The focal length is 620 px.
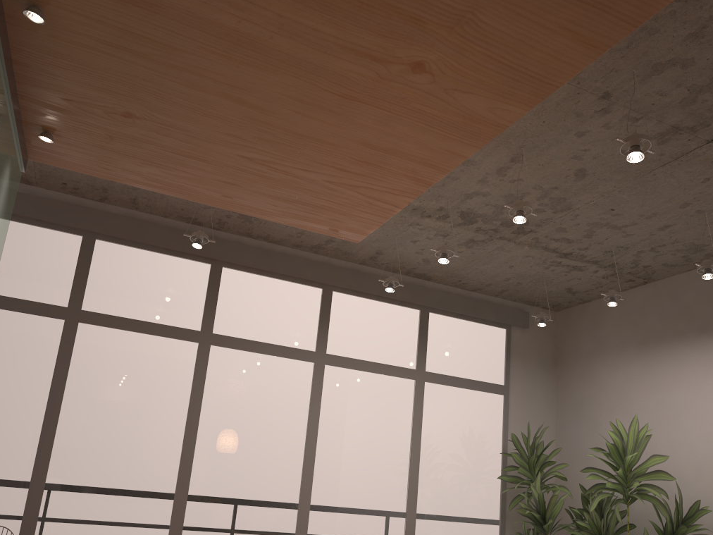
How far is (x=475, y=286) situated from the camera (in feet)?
20.3

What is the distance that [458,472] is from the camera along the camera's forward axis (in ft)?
18.7

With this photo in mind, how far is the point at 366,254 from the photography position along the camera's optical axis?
5.64 m

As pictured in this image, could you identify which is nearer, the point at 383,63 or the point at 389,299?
the point at 383,63

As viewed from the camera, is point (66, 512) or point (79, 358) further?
point (79, 358)

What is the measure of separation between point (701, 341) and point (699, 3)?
3226 mm

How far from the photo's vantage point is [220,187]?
285 centimetres

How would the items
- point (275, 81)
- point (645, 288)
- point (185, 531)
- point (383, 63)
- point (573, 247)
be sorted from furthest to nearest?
point (645, 288) → point (573, 247) → point (185, 531) → point (275, 81) → point (383, 63)

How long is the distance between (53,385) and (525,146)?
370cm

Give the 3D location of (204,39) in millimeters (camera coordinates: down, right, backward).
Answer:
(-677, -454, -1933)

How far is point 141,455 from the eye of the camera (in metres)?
4.66

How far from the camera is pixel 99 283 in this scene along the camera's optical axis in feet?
16.1

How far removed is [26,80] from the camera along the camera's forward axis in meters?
2.21

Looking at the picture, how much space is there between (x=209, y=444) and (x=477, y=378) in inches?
106

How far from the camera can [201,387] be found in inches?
196

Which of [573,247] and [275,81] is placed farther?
[573,247]

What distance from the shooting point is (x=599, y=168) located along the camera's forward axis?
12.8 feet

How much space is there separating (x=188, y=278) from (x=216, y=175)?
2.62 metres

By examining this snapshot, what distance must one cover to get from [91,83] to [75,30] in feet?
0.88

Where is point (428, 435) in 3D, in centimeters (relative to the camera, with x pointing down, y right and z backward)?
(157, 67, -569)

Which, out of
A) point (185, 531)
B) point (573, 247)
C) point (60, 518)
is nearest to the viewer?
point (60, 518)

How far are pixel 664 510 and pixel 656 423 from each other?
1008mm

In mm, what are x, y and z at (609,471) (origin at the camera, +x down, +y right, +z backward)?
(1853, 2310, -5534)
